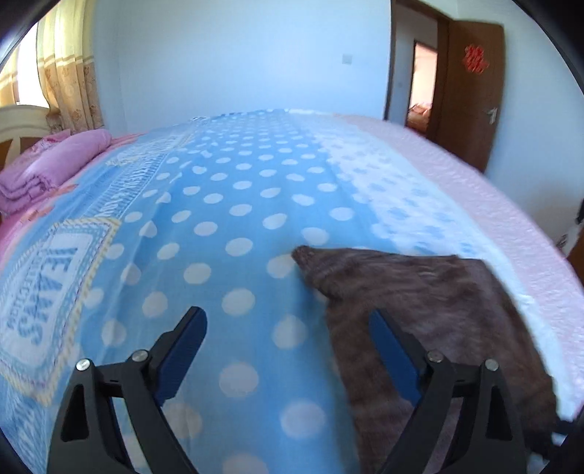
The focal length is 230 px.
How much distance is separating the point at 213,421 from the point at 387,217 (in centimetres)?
29.4

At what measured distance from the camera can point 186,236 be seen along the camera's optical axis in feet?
0.830

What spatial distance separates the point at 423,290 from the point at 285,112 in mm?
1016

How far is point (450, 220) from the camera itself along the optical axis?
0.956 feet

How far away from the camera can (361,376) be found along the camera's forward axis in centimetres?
11.4

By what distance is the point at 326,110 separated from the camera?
5.764ft

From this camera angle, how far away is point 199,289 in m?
0.196

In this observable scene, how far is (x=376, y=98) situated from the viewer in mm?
1715

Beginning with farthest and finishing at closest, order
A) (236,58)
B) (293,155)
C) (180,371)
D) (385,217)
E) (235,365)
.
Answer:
(236,58) → (293,155) → (385,217) → (235,365) → (180,371)

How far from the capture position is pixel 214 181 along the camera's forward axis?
1.181ft

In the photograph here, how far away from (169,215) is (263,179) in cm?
16.2

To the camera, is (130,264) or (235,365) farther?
(130,264)

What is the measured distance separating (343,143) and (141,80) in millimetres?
1936

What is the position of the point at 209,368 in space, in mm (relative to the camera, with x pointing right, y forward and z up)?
(-62, 139, -98)

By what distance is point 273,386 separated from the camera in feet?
0.431

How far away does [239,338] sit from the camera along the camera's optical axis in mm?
160

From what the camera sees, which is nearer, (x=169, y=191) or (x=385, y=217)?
(x=385, y=217)

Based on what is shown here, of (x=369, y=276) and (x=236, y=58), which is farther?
(x=236, y=58)

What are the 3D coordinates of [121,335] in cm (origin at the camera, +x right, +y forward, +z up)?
(-15.5, 14.6, -8.8)

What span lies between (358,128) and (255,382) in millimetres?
823

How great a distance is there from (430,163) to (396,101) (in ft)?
12.110

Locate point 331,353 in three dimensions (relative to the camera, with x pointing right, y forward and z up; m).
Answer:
(0.031, 0.152, -0.088)

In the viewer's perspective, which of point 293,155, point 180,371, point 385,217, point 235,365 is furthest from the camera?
point 293,155
